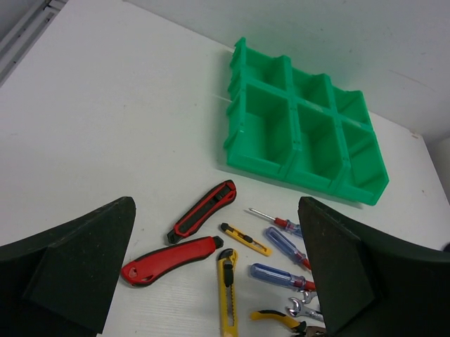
### In this image, is the red utility knife located at 148,268 narrower than 2 centimetres?
no

### What's the spatial distance between the red utility knife located at 148,268 and the yellow box cutter located at 236,234 (centimeters)? Tell me briefly.
approx 15.5 centimetres

### Please tell me the depth of the yellow box cutter located at 236,234 as seen from the camera. (in centimeters) Tell me briefly.
Looks like 45.6 centimetres.

### How long is the red utility knife located at 148,268, measured along its longest visible side (centimeters)? Answer in a sentence.
I'd guess 14.6 centimetres.

